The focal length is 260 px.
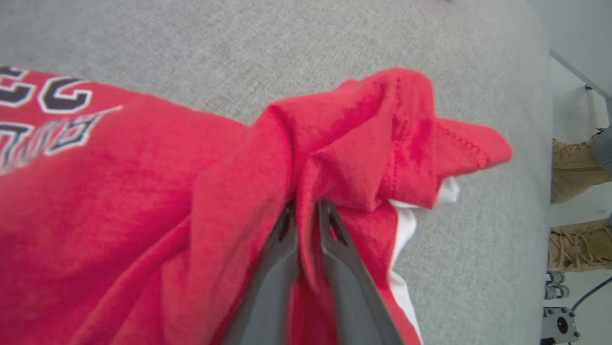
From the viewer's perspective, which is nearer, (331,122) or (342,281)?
(342,281)

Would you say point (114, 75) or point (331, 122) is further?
point (114, 75)

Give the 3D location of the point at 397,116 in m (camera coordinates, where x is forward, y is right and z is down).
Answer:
(0.093, 0.033, -0.020)

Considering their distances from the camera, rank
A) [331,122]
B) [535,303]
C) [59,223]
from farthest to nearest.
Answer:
[535,303]
[331,122]
[59,223]

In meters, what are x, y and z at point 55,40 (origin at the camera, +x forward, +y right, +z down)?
(0.109, -0.110, -0.058)

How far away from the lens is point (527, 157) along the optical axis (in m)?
0.179

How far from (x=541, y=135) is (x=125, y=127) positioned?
27.1 cm

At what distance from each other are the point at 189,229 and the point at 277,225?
25 mm

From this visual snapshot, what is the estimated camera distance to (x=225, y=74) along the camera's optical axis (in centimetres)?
12.2

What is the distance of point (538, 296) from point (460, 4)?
9.38 inches

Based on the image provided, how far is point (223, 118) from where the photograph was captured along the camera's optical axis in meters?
0.093

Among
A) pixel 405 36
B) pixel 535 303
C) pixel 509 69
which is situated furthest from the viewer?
pixel 509 69

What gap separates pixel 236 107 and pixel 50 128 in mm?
63

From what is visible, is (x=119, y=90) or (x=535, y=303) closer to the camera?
(x=119, y=90)

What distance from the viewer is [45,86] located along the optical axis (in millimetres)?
84

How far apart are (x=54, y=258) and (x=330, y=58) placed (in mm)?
141

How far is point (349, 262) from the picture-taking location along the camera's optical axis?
7.0 centimetres

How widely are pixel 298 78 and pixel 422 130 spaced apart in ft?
0.228

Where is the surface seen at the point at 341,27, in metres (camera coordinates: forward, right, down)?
(0.159, 0.022, -0.090)

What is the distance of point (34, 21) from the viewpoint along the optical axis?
0.111m

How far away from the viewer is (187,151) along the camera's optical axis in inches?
3.17

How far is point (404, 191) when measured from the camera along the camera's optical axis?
0.092m

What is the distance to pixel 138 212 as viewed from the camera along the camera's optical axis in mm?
72
